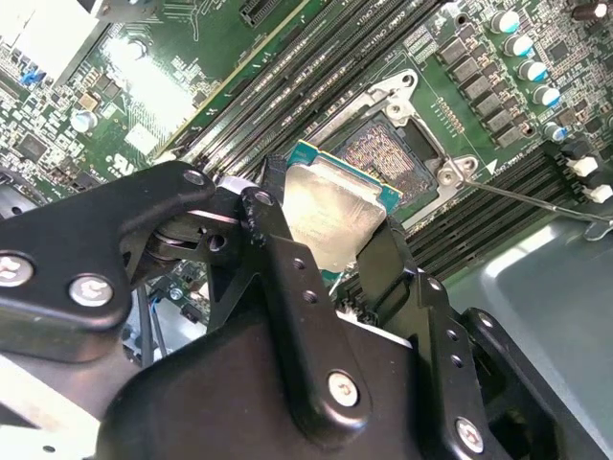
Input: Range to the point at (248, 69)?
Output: Roughly 6.0 inches.
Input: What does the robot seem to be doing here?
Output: Installing or removing a computer processor
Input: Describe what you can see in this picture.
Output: A black gripper with visible screws reaches over a circuit board, with a square metal-topped chip at its fingertips. Behind the chip is a socket in a metal frame, with long dark slots on either side. Many small electronic parts cover the board, and a smooth grey surface shows at the right.
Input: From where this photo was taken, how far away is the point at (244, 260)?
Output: 3.8 inches or so.
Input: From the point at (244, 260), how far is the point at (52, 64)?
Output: About 5.6 inches apart.
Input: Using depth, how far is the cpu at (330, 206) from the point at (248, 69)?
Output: About 2.5 inches.
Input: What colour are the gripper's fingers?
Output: Black
